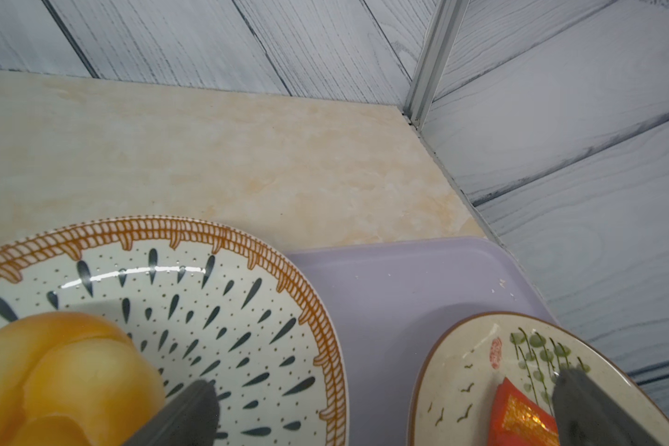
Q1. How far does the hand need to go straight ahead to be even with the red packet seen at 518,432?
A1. around 4.0 cm

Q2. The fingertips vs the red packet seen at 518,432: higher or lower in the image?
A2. higher

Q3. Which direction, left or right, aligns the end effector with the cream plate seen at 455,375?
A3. right

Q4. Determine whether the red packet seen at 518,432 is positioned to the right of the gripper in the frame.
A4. yes

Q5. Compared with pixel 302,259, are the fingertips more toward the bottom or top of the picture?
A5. bottom

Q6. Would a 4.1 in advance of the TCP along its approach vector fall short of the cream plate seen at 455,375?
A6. no

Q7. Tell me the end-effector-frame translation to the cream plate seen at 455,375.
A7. right 5.0 cm / down 8.6 cm / forward 6.9 cm

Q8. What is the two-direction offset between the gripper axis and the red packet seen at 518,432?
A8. right 7.8 cm / down 9.1 cm

